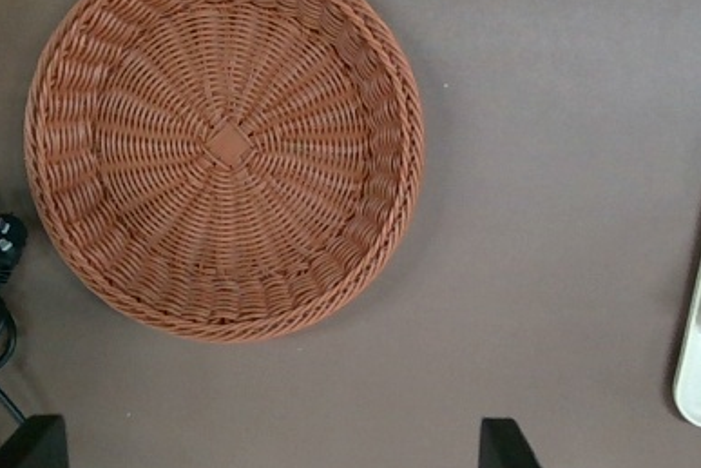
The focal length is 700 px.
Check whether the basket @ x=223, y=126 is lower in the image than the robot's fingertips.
no
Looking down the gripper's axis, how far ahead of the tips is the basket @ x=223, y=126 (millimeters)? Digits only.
400
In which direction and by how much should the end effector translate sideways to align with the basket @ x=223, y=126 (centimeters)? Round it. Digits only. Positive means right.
-7
